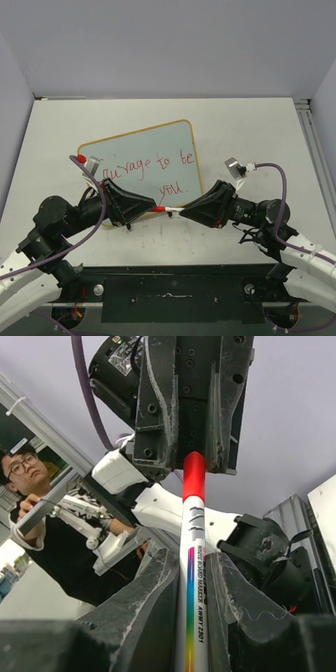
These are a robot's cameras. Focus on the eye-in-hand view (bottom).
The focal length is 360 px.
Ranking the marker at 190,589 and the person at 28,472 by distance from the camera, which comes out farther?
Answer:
The farther one is the person.
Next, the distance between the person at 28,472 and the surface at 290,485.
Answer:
About 115.7 centimetres apart.
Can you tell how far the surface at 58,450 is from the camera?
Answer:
75.5 centimetres.
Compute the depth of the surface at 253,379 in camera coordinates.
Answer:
Maybe 67.4 centimetres.
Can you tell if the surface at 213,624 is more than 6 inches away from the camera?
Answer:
no
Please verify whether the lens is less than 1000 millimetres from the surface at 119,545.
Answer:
no
